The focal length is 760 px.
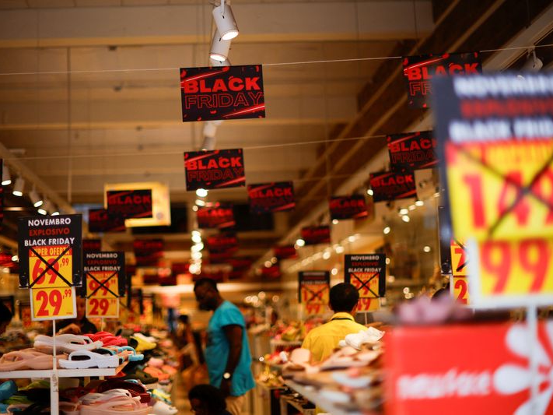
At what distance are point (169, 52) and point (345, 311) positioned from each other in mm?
8081

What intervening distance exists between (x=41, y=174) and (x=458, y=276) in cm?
1494

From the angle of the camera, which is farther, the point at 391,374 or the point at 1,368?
the point at 1,368

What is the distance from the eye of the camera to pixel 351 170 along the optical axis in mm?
17264

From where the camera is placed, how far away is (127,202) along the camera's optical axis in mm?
13909

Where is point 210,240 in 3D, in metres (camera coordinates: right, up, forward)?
(-2.00, -0.99, 22.92)

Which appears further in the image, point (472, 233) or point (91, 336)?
point (91, 336)

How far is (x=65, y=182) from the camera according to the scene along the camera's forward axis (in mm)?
21720

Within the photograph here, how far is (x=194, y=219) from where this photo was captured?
26.8 meters

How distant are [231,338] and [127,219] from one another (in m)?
7.58

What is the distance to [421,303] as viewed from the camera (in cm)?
259

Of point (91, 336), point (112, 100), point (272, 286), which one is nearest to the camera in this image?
point (91, 336)

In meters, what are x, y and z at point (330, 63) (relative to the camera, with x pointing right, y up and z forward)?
(0.98, 2.58, 13.61)

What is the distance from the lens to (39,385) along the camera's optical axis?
17.1 ft

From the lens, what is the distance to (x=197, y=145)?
18142 millimetres

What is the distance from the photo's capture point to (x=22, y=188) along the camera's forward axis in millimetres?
13349

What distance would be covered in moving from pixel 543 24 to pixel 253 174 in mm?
15005

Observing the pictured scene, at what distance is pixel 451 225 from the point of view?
2.62 meters

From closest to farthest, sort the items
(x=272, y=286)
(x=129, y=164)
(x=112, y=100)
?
(x=112, y=100) → (x=129, y=164) → (x=272, y=286)

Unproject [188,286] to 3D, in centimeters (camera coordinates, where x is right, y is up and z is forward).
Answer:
(-504, -451, 4346)

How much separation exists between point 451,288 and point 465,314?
4.17 metres

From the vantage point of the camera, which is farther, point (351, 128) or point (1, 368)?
point (351, 128)

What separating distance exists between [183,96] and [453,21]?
14.8 ft
